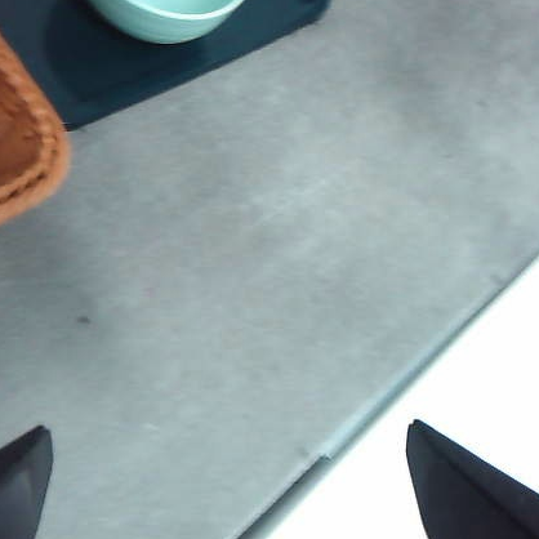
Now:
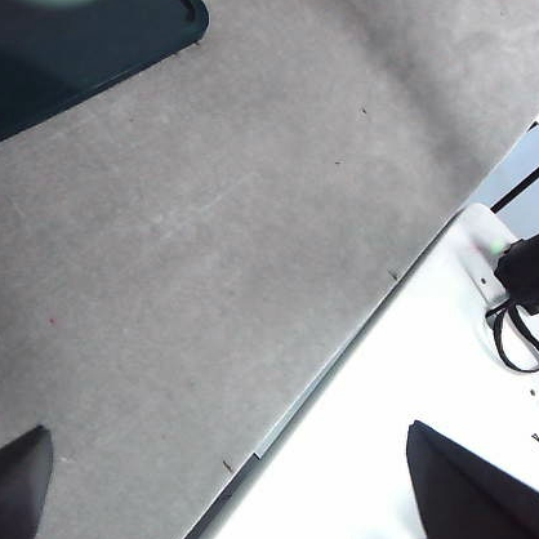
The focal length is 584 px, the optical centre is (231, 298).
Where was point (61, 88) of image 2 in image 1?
[178, 62]
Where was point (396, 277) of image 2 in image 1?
[498, 282]
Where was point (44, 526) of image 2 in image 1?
[125, 486]
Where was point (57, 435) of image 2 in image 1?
[143, 402]
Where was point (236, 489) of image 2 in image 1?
[311, 477]
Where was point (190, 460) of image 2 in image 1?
[268, 443]
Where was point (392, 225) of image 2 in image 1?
[500, 227]
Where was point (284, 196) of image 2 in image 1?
[388, 187]
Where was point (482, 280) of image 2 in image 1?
out of view
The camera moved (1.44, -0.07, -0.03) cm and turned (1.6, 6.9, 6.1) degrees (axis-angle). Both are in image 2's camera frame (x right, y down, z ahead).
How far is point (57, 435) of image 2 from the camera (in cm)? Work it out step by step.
Same point in image 1: (143, 402)
Lens distortion: small
Corrected for the turn = (143, 402) rotated by (-1.6, -6.9, -6.1) degrees = (82, 435)
Shift in x = 82 - 57 = 25 px
Pixels from centre = 82 - 231 = -149 px
Depth = (focal length * move right - pixels from centre * move ahead) / shift = (584 * 1.44 - (-149) * (-0.03)) / 25 = (840.96 - 4.47) / 25 = 836.49 / 25 = 33.5 cm
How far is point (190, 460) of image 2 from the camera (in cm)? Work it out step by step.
Same point in image 1: (268, 443)
Lens distortion: small
Corrected for the turn = (268, 443) rotated by (-1.6, -6.9, -6.1) degrees = (214, 459)
Shift in x = 214 - 190 = 24 px
Pixels from centre = 214 - 231 = -17 px
Depth = (focal length * move right - pixels from centre * move ahead) / shift = (584 * 1.44 - (-17) * (-0.03)) / 24 = (840.96 - 0.51) / 24 = 840.45 / 24 = 35.0 cm
